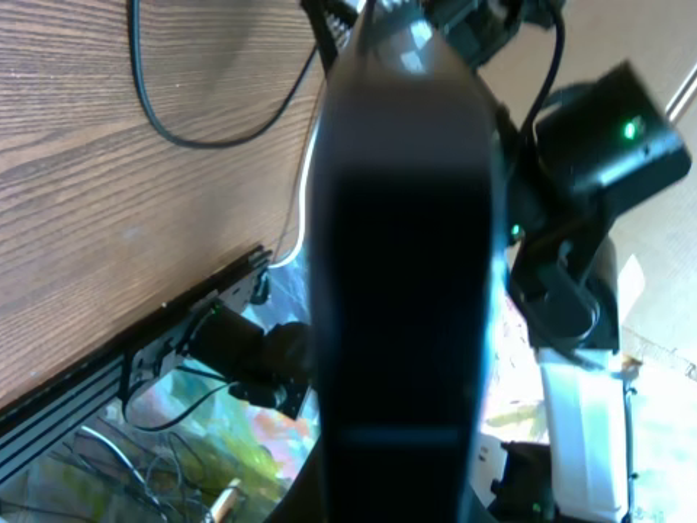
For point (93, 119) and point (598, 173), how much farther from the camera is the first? It's 0.039 m farther away.
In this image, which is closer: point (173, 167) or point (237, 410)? Point (173, 167) sits closer.
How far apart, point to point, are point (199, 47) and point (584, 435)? It comes to 0.400 m.
